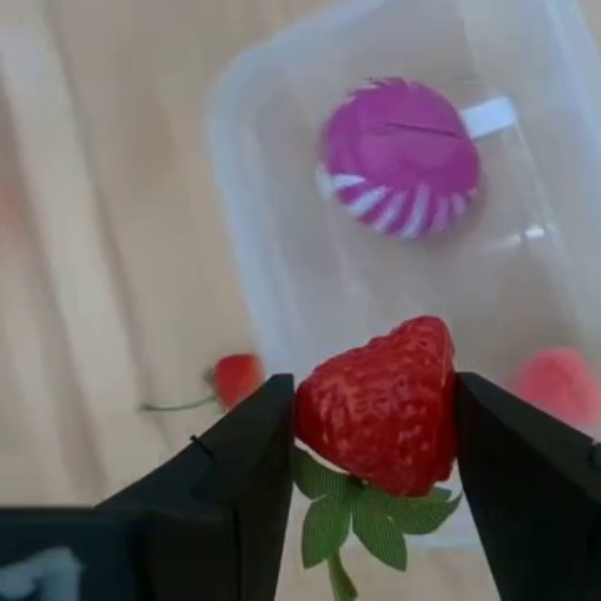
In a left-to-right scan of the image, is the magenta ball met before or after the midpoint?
after
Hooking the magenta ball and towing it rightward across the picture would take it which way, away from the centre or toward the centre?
away from the centre
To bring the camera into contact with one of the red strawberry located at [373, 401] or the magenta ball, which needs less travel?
the red strawberry
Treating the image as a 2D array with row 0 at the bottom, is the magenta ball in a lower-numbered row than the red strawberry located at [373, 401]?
no
